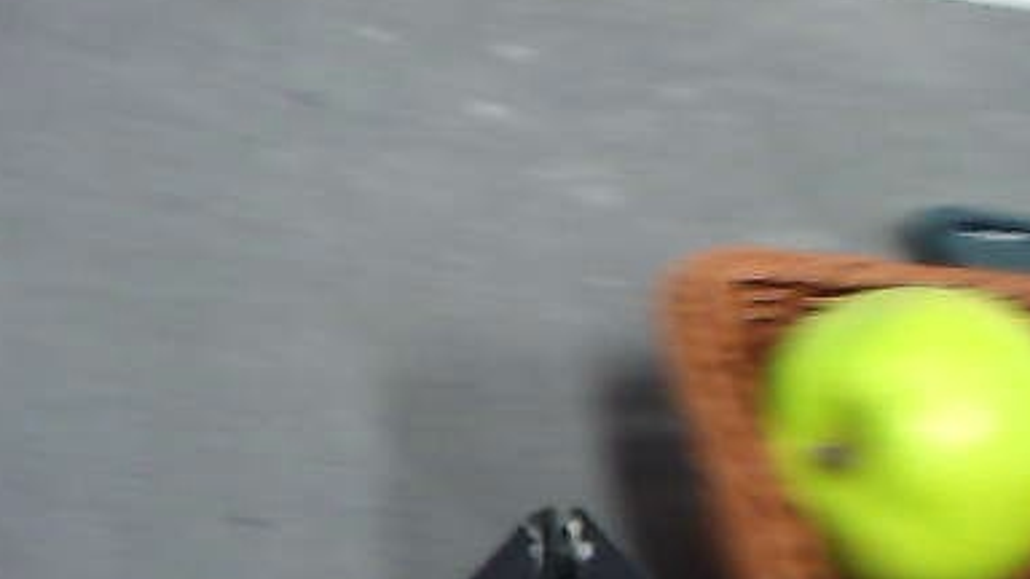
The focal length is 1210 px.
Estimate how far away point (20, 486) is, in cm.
28.3
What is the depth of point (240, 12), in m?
0.54
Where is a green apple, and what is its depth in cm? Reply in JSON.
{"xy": [929, 411], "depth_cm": 25.1}
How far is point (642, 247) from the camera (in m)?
0.44
